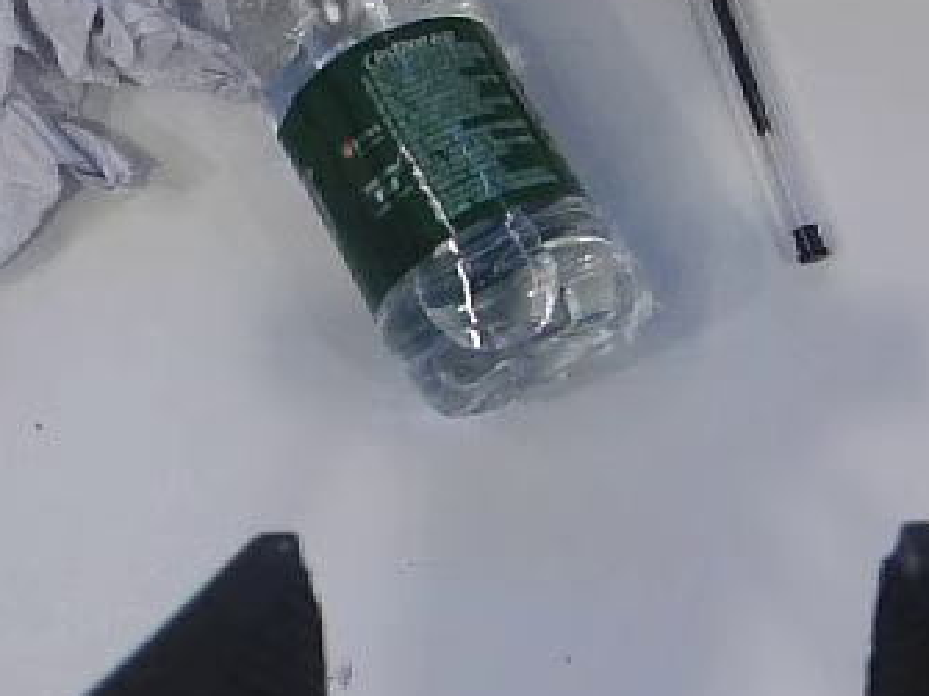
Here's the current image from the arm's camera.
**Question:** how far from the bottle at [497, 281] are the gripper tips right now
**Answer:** 7.4 in.

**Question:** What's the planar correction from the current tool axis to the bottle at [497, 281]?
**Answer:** Left 0.7 in; down 2.1 in.

